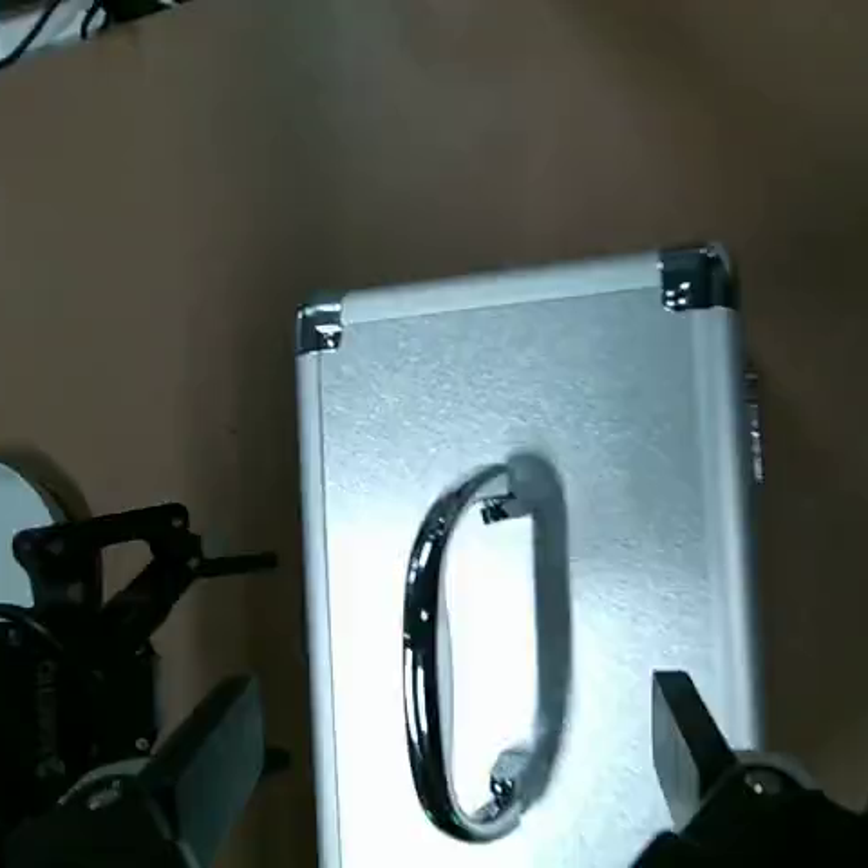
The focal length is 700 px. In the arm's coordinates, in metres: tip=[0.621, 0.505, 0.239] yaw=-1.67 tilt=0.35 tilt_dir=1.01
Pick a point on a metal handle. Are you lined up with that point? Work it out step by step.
Metal handle: at (500, 814)
Where the gripper would land: (545, 613)
Offset right in the picture ~ -0.012 m
Offset up in the picture ~ -0.060 m
Picture right, in the arm's axes = (cos(yaw), sin(yaw)) = (cos(-1.67), sin(-1.67)) = (-0.099, -0.995)
Picture up, in the arm's axes = (-sin(yaw), cos(yaw)) = (0.995, -0.099)
Move = offset right * picture right + offset up * picture up = -0.012 * (-0.099, -0.995) + (-0.060) * (0.995, -0.099) = (-0.059, 0.018) m
Target = tip + move = (0.621, 0.505) + (-0.059, 0.018) = (0.562, 0.523) m
Length of the move = sqrt((-0.059)**2 + 0.018**2) = 0.062 m
Lined up (within 0.02 m)? 0.062 >= 0.02, so no
